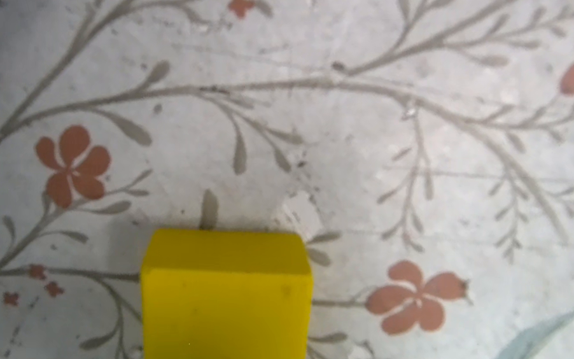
What's the camera's distance to pixel <293, 161>? Give it in centimetres. Answer: 8.3 centimetres
Estimate how far from the lens the yellow bar @ <224, 355> is. Give it in centimetres. Answer: 7.8 centimetres
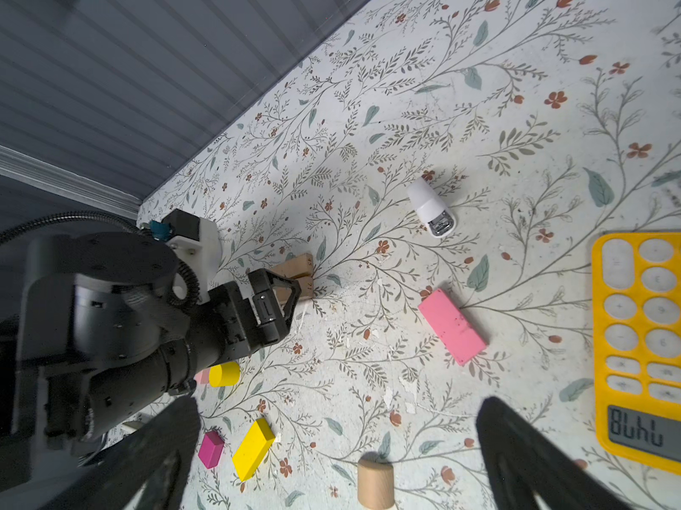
What's the camera's distance to the yellow cylinder @ <224, 373>? Give it in centimetres. Answer: 39.8 centimetres
Estimate how far from the lens the pink bar @ <451, 326> is. Give it in centimetres. Answer: 25.7 centimetres
